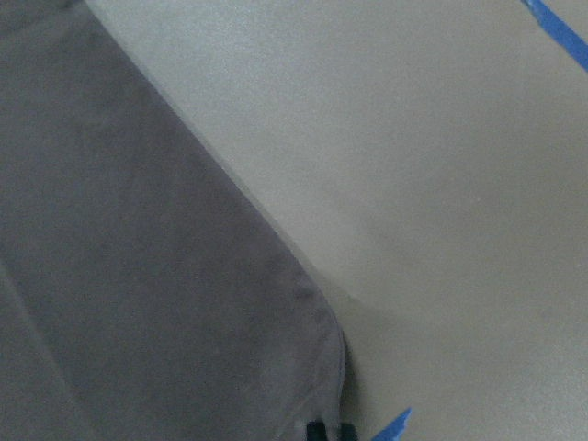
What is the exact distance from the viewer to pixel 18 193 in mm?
229

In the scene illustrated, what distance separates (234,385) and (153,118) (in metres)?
0.144

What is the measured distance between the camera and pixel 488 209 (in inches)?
8.06

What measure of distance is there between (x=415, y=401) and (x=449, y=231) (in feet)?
0.264

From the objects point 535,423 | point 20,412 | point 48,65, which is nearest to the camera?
point 535,423

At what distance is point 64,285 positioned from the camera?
0.220 meters

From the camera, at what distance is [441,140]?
0.212 meters

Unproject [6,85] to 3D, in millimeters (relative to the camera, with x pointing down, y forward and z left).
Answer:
(-76, 240, 164)

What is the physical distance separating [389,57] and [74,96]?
172mm

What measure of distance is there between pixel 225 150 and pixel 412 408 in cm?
15.5

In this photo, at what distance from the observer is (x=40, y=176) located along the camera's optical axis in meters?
0.230

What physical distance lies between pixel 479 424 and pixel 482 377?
0.81 inches

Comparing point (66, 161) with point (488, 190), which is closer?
point (488, 190)

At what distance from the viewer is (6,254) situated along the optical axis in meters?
0.225

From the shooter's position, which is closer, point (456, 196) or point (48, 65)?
point (456, 196)

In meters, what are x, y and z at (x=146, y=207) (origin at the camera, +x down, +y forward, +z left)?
(-0.006, 0.222, 0.078)

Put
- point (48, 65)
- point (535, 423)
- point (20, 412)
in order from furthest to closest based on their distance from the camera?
1. point (48, 65)
2. point (20, 412)
3. point (535, 423)

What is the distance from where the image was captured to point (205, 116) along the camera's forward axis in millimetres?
226

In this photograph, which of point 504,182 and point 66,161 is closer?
point 504,182

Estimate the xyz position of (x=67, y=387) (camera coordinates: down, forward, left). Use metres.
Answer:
(0.084, 0.212, 0.114)

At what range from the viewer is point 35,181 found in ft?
0.753

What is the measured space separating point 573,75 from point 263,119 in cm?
15.7

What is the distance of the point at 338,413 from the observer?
0.607ft
